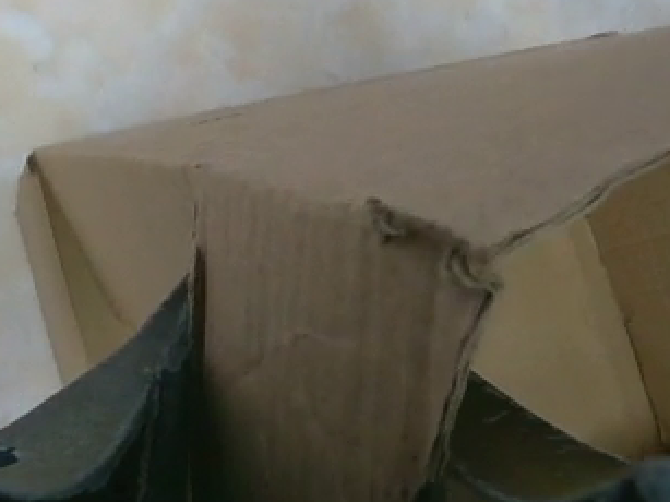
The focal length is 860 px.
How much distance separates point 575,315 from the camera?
400 millimetres

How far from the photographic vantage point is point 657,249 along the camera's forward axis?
0.386 meters

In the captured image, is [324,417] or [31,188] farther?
[31,188]

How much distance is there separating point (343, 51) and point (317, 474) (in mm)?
311

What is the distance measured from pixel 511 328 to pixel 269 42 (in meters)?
0.167

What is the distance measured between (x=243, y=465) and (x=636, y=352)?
0.332 meters

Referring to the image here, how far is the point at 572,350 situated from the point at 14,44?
0.277 metres

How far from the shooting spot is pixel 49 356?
315mm

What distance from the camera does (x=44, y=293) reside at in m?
0.318

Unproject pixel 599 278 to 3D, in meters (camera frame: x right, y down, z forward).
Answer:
(0.123, 0.012, 0.406)

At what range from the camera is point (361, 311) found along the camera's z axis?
0.090 meters

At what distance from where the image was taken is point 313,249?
94 millimetres

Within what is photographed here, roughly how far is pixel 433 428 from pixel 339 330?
15 millimetres

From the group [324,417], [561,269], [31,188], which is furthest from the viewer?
[561,269]

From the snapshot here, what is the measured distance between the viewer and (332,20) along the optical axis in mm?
388

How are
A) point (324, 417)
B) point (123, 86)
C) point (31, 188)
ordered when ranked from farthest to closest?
point (123, 86), point (31, 188), point (324, 417)

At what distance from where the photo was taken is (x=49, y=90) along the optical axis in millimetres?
332

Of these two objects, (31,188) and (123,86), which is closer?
(31,188)

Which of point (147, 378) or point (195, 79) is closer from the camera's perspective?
point (147, 378)

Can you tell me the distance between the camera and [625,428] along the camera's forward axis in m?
0.403

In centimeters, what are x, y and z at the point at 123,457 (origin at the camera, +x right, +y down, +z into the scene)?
(-1.8, 1.8, 7.5)

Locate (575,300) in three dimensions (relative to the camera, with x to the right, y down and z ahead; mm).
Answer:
(110, 22, 401)

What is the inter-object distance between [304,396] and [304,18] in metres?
0.309
